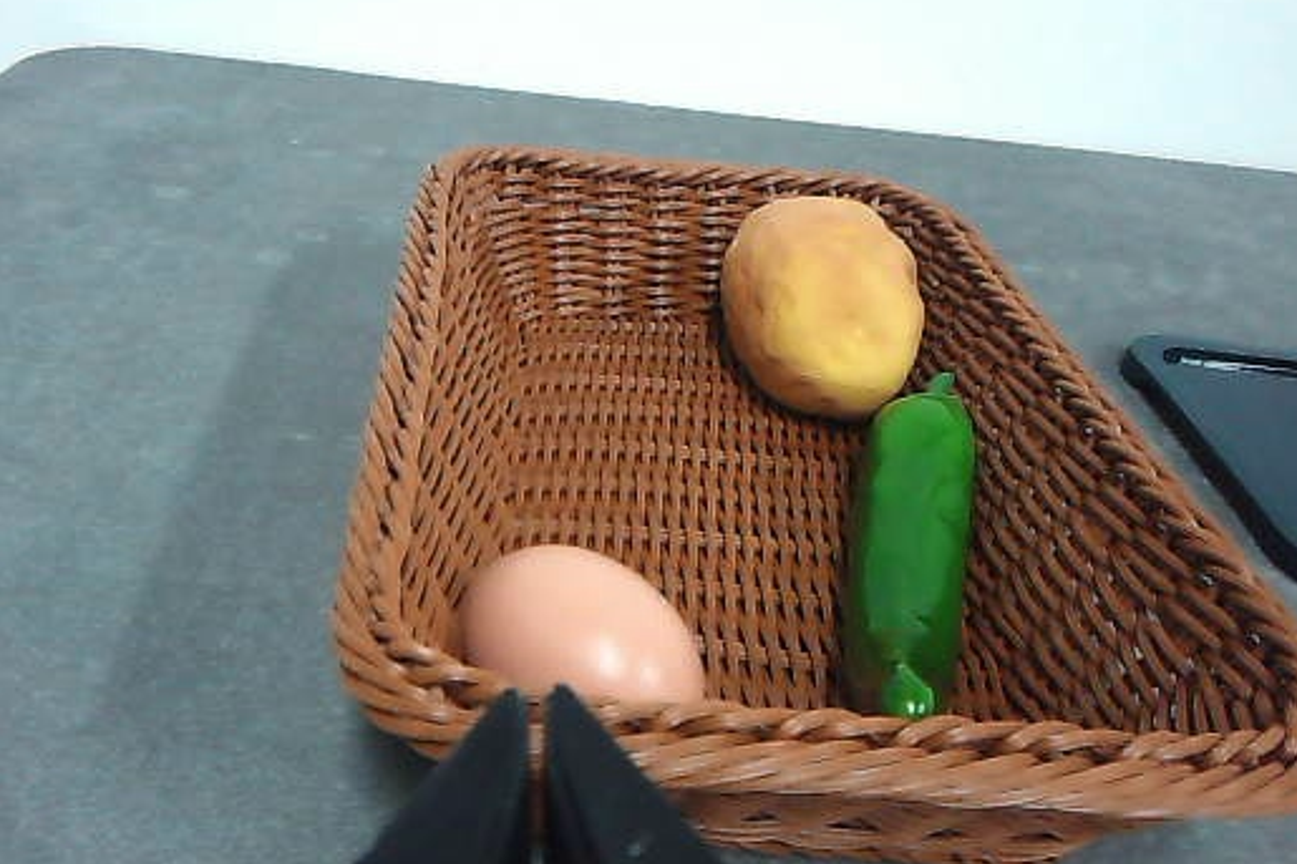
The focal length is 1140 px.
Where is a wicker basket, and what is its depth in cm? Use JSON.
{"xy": [565, 401], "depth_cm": 38.6}
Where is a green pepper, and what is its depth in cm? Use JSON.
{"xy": [912, 484], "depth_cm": 31.1}
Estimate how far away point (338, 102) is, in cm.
65.1
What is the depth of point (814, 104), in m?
0.71
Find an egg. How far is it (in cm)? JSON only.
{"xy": [555, 615], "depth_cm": 23.8}
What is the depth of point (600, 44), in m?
0.69
